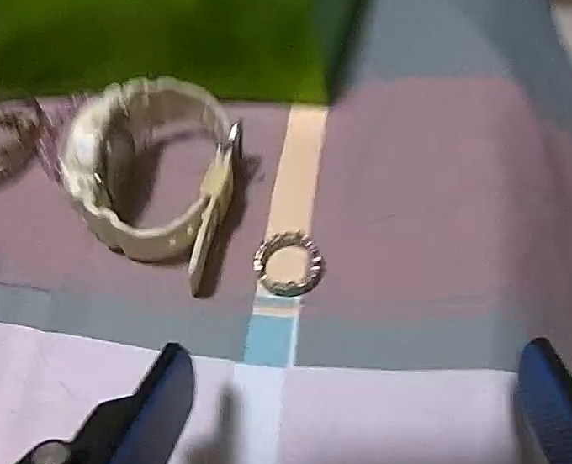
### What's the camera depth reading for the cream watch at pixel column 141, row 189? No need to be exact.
8 inches.

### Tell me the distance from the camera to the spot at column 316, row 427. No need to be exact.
5 inches.

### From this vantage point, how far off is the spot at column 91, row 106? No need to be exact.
7 inches.

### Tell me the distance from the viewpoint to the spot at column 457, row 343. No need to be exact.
6 inches.

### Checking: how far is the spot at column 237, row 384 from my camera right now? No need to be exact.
6 inches.

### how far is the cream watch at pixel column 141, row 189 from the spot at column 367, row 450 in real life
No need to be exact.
5 inches.

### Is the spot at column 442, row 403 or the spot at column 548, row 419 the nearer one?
The spot at column 548, row 419.

